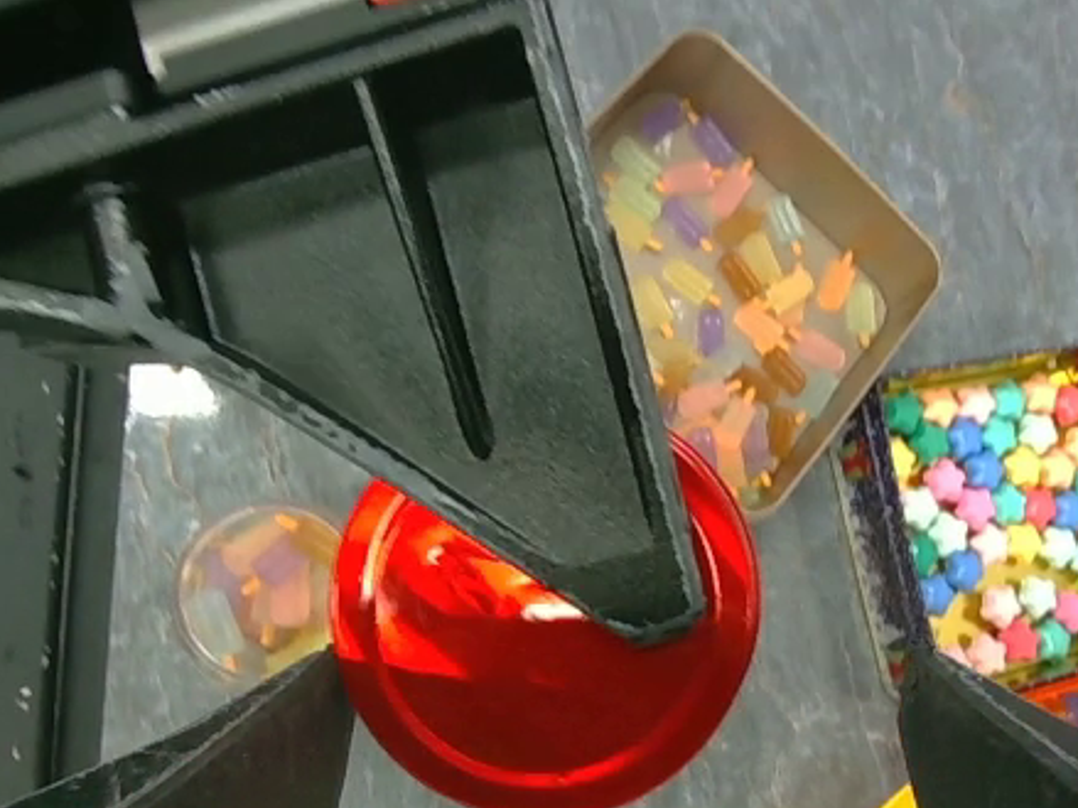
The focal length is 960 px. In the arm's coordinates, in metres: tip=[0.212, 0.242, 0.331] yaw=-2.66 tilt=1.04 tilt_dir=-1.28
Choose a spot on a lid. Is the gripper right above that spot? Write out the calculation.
Lid: at (519, 681)
Going straight down, the gripper lands at: (626, 681)
Error right in the image ~ -0.018 m
Error up in the image ~ 0.000 m
Image right, in the arm's axes = (cos(yaw), sin(yaw)) = (cos(-2.66), sin(-2.66)) = (-0.886, -0.463)
Image up, in the arm's axes = (-sin(yaw), cos(yaw)) = (0.463, -0.886)
Move = error right * image right + error up * image up = -0.018 * (-0.886, -0.463) + 0.000 * (0.463, -0.886) = (0.016, 0.008) m
Target = tip + move = (0.212, 0.242) + (0.016, 0.008) = (0.228, 0.250) m
Length of the move = sqrt(0.016**2 + 0.008**2) = 0.018 m
Lined up (within 0.02 m)? 0.018 < 0.02, so yes
